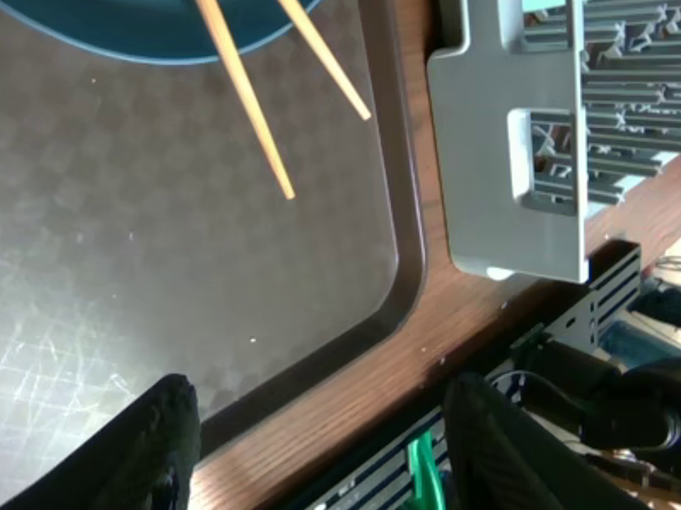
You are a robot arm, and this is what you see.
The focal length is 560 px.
**Question:** Please estimate the fingertips' distance from the brown serving tray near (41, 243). [cm]
**Answer:** 18.8

